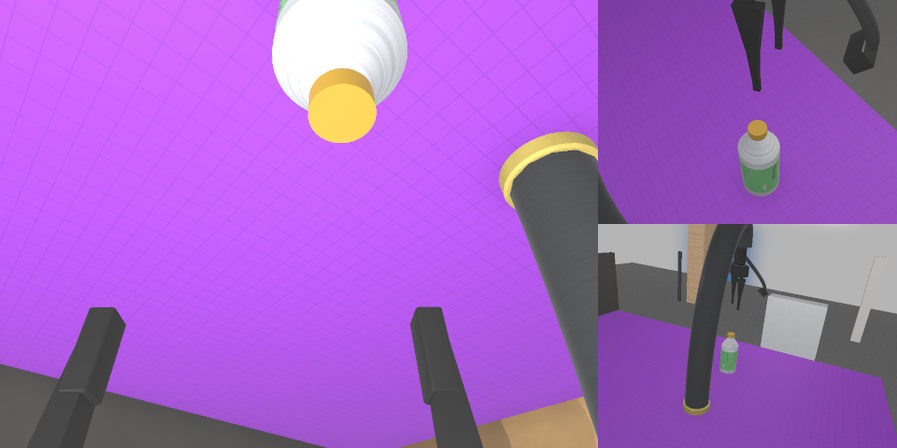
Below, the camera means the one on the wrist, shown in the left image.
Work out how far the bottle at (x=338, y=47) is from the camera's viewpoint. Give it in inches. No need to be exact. 8 inches.
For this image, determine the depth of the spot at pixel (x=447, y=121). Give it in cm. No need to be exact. 38 centimeters.
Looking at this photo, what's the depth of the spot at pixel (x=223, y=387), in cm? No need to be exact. 86 centimeters.
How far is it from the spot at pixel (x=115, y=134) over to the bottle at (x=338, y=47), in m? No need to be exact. 0.29 meters.
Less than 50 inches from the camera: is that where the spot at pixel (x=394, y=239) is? Yes.
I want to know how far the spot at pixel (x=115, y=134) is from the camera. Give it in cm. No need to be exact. 41 centimeters.
